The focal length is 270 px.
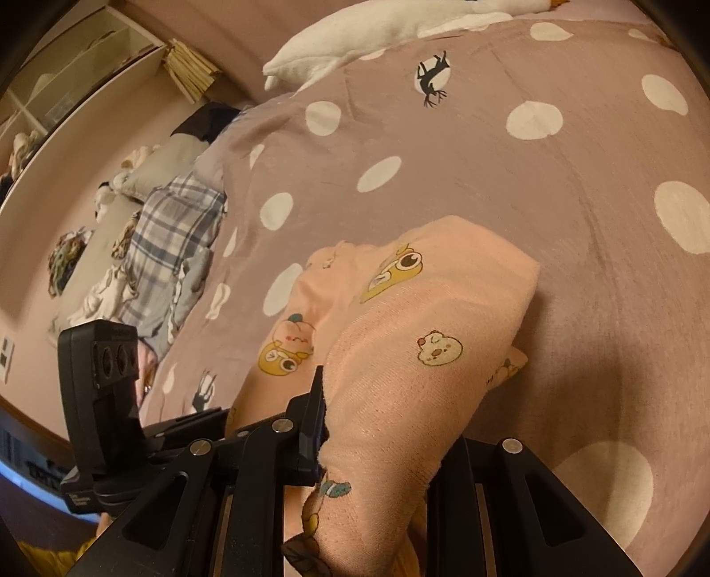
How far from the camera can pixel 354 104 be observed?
357 mm

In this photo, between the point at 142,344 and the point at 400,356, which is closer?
the point at 400,356

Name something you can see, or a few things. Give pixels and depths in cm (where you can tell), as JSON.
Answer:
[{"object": "white goose plush", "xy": [377, 35]}, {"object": "plaid cloth", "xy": [177, 231], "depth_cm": 70.2}]

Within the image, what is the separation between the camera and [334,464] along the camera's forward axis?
6.6cm

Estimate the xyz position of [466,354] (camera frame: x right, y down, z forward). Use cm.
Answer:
(3.3, 1.5, 7.6)

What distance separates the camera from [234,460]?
6.7cm

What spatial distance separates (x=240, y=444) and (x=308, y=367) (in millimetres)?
102

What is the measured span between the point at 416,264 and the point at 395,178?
0.225 m

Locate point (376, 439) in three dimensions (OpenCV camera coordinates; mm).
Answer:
(6, 35, 65)

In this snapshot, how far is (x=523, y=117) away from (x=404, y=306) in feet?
0.906

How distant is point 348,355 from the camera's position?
0.305ft

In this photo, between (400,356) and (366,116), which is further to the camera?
(366,116)

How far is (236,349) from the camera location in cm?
31.5

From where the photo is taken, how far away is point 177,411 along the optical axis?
346 millimetres

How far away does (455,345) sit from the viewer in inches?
3.03

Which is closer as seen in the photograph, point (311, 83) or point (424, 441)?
point (424, 441)

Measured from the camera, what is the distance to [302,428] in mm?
81

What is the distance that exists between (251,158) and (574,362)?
0.611m
